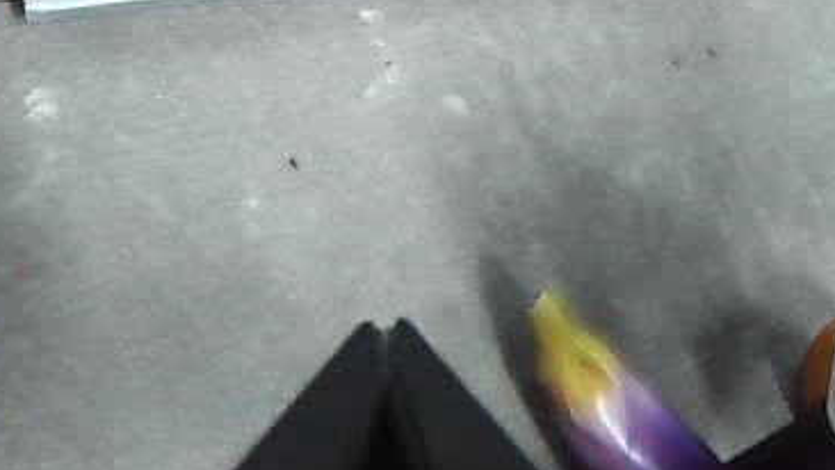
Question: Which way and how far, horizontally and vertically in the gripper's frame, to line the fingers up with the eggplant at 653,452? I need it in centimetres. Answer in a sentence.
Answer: Go 8.0 centimeters to the right and 13.9 centimeters down.

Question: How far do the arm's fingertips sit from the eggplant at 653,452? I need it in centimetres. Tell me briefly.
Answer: About 22.1 centimeters straight-line.

